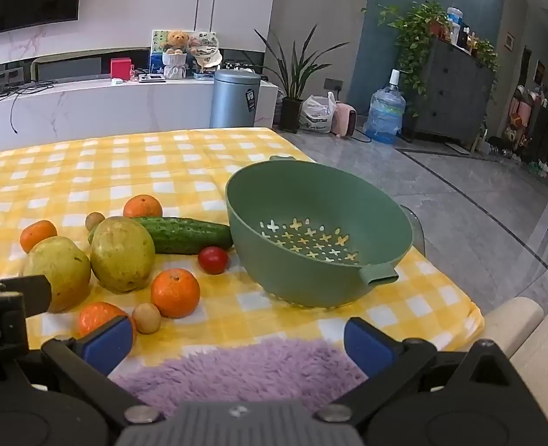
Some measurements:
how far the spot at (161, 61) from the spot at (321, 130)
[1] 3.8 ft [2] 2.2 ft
[1] 3.8 ft

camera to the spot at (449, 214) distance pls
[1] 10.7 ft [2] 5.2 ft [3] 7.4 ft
[2] 5.2 ft

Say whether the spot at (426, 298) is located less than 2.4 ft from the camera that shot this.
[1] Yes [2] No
[1] Yes

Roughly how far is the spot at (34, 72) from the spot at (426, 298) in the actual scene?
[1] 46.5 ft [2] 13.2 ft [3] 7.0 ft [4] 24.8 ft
[3] 7.0 ft

